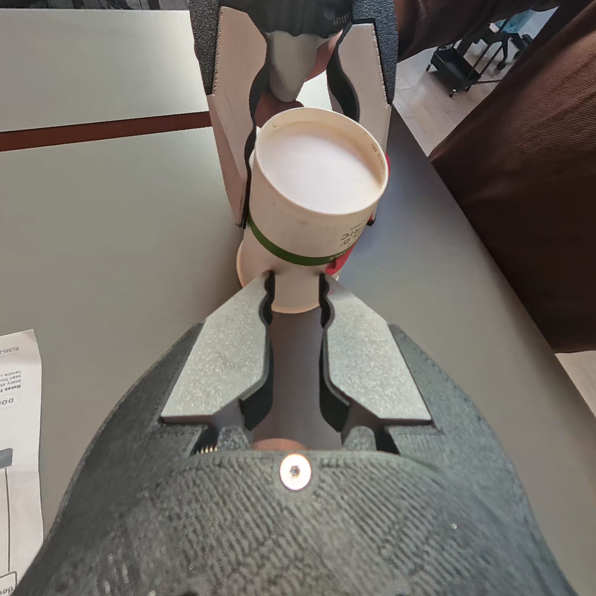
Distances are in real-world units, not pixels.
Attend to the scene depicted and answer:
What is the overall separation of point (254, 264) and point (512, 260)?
0.263m

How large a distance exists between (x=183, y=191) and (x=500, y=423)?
0.331m

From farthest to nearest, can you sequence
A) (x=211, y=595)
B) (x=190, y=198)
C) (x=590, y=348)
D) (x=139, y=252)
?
(x=590, y=348) → (x=190, y=198) → (x=139, y=252) → (x=211, y=595)

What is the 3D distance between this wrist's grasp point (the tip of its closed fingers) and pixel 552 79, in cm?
28.2

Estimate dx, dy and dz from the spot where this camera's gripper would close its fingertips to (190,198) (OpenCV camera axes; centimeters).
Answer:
(-9.3, -7.1, 6.5)

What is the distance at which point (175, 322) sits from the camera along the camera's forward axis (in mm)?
183

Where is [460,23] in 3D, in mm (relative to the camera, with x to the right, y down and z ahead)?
(168, -283, 258)

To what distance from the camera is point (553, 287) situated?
0.238 metres

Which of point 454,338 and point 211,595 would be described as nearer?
point 211,595

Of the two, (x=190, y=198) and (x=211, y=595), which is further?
(x=190, y=198)

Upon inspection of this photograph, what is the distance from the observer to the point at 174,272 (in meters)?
0.194

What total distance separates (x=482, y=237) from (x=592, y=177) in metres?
0.085

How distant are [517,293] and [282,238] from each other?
0.278 m

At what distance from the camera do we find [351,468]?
50 mm

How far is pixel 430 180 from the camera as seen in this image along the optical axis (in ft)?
0.919

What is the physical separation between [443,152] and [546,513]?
35.9cm

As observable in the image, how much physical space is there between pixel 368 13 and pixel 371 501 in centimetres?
20.7

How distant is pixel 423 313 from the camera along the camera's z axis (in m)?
0.224

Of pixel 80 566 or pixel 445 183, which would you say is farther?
pixel 445 183

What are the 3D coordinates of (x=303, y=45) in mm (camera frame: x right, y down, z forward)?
(3, -152, 150)

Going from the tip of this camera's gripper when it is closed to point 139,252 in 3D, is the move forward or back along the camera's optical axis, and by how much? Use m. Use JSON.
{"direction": "forward", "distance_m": 0.042}

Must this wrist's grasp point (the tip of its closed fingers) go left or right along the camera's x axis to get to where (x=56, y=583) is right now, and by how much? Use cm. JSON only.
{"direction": "left", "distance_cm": 3.7}

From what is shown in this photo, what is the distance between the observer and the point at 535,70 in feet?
0.741

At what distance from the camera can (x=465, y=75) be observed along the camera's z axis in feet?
6.912

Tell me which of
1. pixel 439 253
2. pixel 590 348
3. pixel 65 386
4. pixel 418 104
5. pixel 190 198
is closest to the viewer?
pixel 65 386

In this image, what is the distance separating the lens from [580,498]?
0.197m

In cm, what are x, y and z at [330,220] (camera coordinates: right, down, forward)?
(1.4, -3.3, 10.6)
